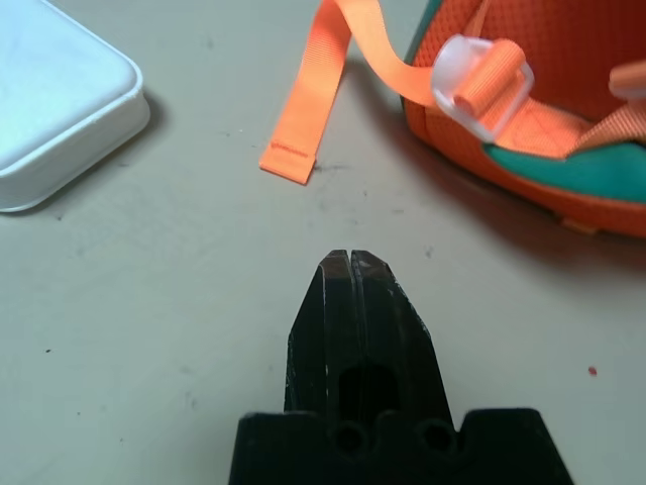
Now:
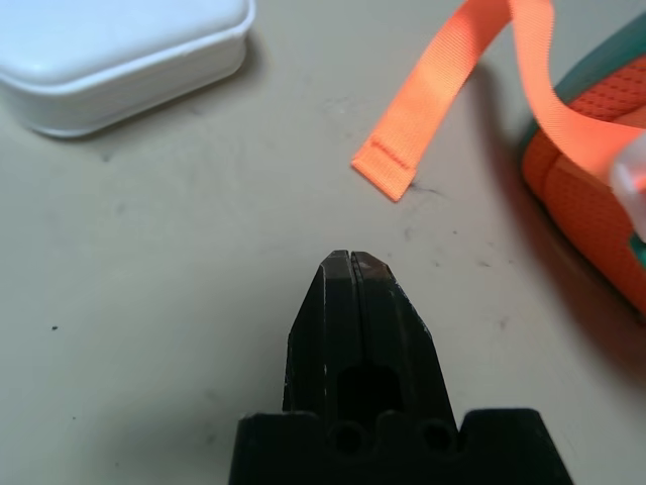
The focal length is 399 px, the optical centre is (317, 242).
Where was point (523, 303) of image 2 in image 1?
[442, 233]
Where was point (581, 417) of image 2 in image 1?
[522, 310]
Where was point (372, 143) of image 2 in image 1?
[273, 145]
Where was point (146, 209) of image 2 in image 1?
[99, 247]
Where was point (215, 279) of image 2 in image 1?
[168, 284]
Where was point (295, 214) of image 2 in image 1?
[222, 218]
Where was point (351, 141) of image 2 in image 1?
[256, 149]
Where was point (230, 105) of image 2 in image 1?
[149, 151]
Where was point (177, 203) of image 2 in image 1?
[123, 236]
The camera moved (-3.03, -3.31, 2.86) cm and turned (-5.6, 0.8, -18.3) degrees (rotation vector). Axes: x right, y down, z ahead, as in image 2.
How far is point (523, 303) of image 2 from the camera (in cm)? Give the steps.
Match in image 1: (442, 233)
Lens distortion: small
With the camera's turn undone = (442, 233) rotated by (5.6, -0.8, 18.3) degrees = (439, 233)
Shift in x = 439 - 523 = -84 px
Pixels from centre = 439 - 317 = 122 px
Depth = (focal length * move right - pixels from centre * move ahead) / shift = (399 * (-3.03) - 122 * 2.86) / (-84) = (-1208.97 - 348.92) / (-84) = -1557.89 / (-84) = 18.5 cm
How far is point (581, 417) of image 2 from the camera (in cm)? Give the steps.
Match in image 1: (522, 310)
Lens distortion: small
With the camera's turn undone = (522, 310) rotated by (5.6, -0.8, 18.3) degrees = (487, 329)
Shift in x = 487 - 581 = -94 px
Pixels from centre = 487 - 317 = 170 px
Depth = (focal length * move right - pixels from centre * move ahead) / shift = (399 * (-3.03) - 170 * 2.86) / (-94) = (-1208.97 - 486.2) / (-94) = -1695.17 / (-94) = 18.0 cm
